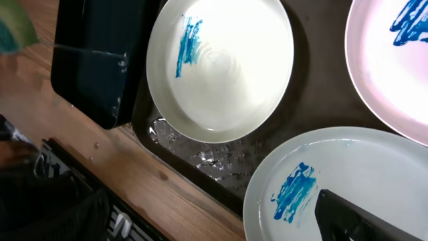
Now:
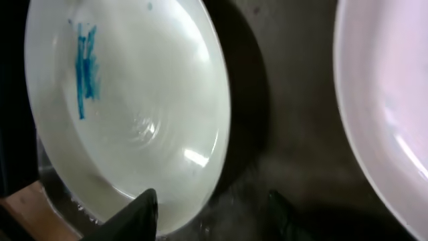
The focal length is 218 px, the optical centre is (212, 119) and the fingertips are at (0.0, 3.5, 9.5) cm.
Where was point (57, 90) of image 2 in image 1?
[162, 59]
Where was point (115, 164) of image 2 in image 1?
[199, 106]
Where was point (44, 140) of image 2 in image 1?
[150, 89]
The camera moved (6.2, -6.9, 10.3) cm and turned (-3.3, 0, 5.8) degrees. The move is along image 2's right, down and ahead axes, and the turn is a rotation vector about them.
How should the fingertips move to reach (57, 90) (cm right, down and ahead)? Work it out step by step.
In image 1: (162, 59)
Lens distortion: small
Corrected for the turn = (162, 59) rotated by (3.3, 0, -5.8) degrees = (155, 51)
Parallax in x = 155 − 57 = 98 px
Pixels from centre = 155 − 212 = -57 px
Depth = (focal length × move right − pixels from centre × move ahead) / parallax = (218 × 6.2 − (-57) × 10.3) / 98 = (1351.6 − (-587.1)) / 98 = 1938.7 / 98 = 19.8 cm
Right of the camera = (x − centre x) × depth / focal length = (57 − 212) × 19.8 / 218 = -14.1 cm
Down from the camera = (y − centre y) × depth / focal length = (90 − 119) × 19.8 / 218 = -2.6 cm
Offset = (right, down, depth) − fingertips = (-14.1, -2.6, 19.8) − (0.0, 3.5, 9.5) = (-14.1, -6.1, 10.3) cm
Between the fingers? no
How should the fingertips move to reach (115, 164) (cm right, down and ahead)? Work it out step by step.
In image 1: (199, 106)
Lens distortion: small
Corrected for the turn = (199, 106) rotated by (3.3, 0, -5.8) degrees = (197, 95)
Parallax in x = 197 − 115 = 82 px
Pixels from centre = 197 − 212 = -15 px
Depth = (focal length × move right − pixels from centre × move ahead) / parallax = (218 × 6.2 − (-15) × 10.3) / 82 = (1351.6 − (-154.5)) / 82 = 1506.1 / 82 = 18.4 cm
Right of the camera = (x − centre x) × depth / focal length = (115 − 212) × 18.4 / 218 = -8.2 cm
Down from the camera = (y − centre y) × depth / focal length = (164 − 119) × 18.4 / 218 = 3.8 cm
Offset = (right, down, depth) − fingertips = (-8.2, 3.8, 18.4) − (0.0, 3.5, 9.5) = (-8.2, 0.3, 8.9) cm
Between the fingers? no
